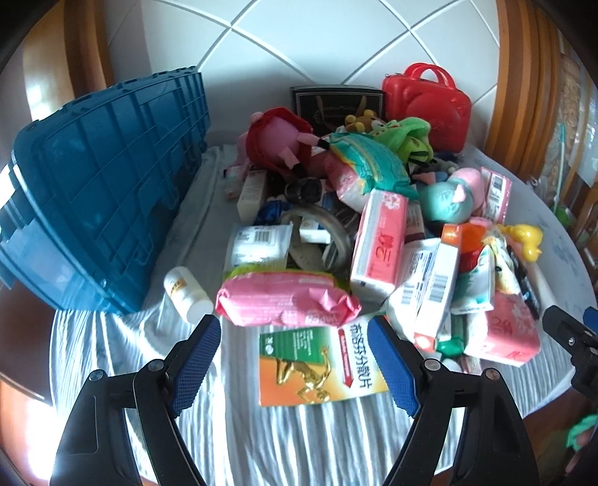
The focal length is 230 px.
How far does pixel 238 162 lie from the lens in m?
0.521

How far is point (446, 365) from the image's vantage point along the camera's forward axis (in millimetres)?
192

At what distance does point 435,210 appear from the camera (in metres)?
0.275

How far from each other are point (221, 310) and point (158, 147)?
0.270 m

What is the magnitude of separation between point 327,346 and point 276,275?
92mm

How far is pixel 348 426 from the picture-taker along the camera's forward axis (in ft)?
0.619

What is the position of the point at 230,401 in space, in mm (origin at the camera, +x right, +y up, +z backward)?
(-72, -163, -214)

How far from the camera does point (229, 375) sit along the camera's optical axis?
23.4 cm

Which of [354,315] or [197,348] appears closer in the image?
[197,348]

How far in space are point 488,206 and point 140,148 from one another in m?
0.595

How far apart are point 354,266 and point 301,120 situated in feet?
0.874

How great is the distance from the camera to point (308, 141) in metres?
0.350

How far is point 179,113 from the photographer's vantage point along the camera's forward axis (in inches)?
13.80

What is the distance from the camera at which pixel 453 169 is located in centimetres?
38.4

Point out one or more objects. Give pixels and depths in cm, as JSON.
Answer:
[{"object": "pink wipes pack", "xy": [283, 299], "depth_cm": 21.4}, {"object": "orange-and-green medicine box", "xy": [317, 366], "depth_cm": 21.2}, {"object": "striped cloth", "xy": [299, 441], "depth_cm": 18.2}]

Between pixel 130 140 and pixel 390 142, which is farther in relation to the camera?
pixel 390 142

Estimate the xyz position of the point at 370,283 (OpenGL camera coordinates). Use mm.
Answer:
(79, -29, -227)
